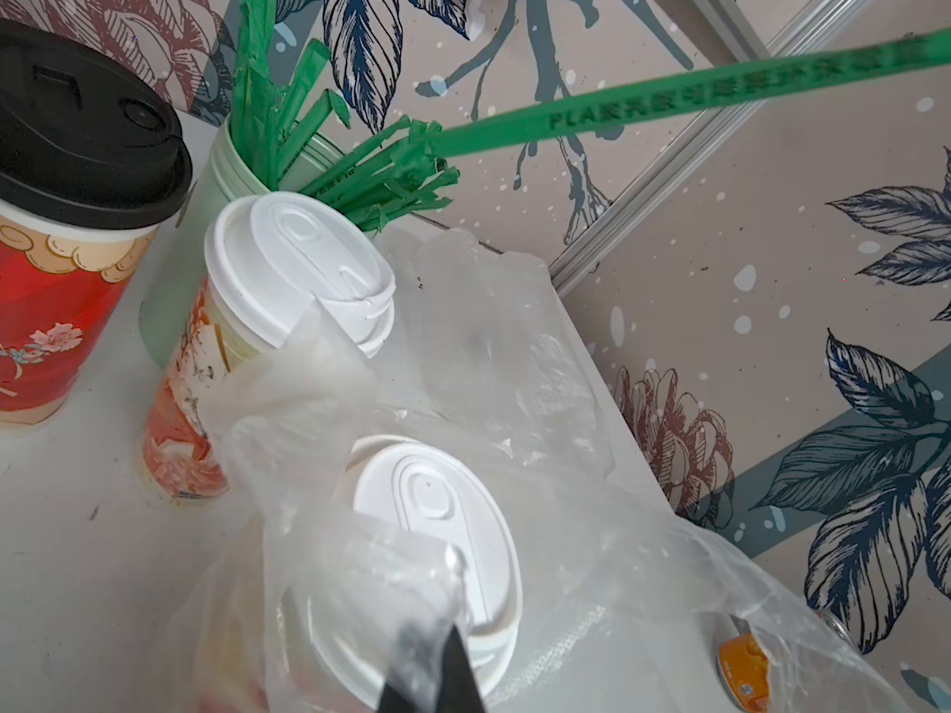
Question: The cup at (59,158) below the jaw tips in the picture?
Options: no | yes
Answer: no

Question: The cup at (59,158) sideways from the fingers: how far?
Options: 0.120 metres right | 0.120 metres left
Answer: 0.120 metres left

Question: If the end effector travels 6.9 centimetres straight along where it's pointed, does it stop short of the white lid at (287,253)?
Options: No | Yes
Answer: Yes

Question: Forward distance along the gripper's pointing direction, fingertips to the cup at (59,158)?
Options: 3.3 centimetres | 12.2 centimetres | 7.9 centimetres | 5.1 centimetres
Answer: 12.2 centimetres

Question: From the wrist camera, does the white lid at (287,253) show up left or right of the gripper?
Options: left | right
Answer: left

